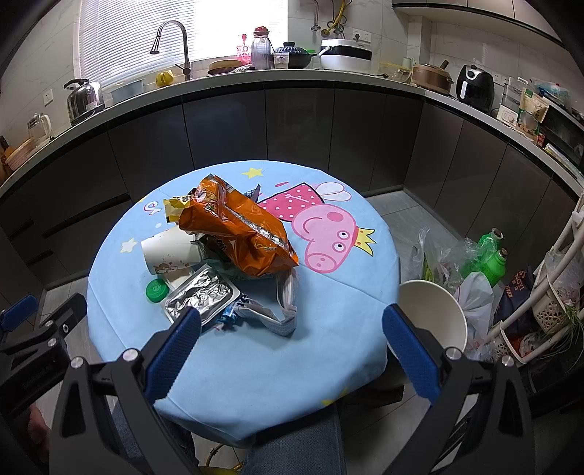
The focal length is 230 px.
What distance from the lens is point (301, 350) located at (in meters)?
0.227

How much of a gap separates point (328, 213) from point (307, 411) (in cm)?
31.6

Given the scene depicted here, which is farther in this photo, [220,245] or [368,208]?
[368,208]

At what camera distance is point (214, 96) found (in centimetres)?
70.0

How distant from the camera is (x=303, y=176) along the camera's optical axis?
492 millimetres

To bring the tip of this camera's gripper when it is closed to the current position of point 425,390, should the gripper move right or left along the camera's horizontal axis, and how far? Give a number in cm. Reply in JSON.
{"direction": "right", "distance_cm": 4.8}

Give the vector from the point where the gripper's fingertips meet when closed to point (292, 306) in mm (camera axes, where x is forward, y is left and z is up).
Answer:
(97, 1, -29)

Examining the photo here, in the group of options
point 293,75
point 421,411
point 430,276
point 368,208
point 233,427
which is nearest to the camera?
point 233,427

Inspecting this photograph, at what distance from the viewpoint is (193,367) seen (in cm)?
20.6

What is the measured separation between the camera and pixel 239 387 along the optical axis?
19.5 cm

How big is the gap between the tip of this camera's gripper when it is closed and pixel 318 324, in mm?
137

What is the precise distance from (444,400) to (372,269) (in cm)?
27.3

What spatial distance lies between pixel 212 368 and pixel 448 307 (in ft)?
1.472

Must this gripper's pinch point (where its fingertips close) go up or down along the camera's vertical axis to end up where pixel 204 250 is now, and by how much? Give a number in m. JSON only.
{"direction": "up", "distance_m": 0.027}

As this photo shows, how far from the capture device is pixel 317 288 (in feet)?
0.939

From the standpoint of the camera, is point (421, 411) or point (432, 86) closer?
point (421, 411)

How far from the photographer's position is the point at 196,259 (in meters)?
0.287

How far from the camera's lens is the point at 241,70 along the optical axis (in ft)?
2.513

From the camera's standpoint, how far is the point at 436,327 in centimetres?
40.9

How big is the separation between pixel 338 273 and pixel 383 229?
129 millimetres

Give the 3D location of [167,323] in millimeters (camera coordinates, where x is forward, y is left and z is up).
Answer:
(243, 161, -103)

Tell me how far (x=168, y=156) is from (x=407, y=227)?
132.4 centimetres

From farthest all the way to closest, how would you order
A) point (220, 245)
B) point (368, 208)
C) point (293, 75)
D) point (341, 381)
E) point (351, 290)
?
1. point (293, 75)
2. point (368, 208)
3. point (351, 290)
4. point (220, 245)
5. point (341, 381)

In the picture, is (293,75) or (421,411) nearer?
(421,411)

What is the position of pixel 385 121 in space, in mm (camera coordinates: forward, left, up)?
(1064, -530, 693)

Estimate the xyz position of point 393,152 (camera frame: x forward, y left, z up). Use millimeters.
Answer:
(1249, -644, 578)

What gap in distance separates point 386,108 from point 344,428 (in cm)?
148.4
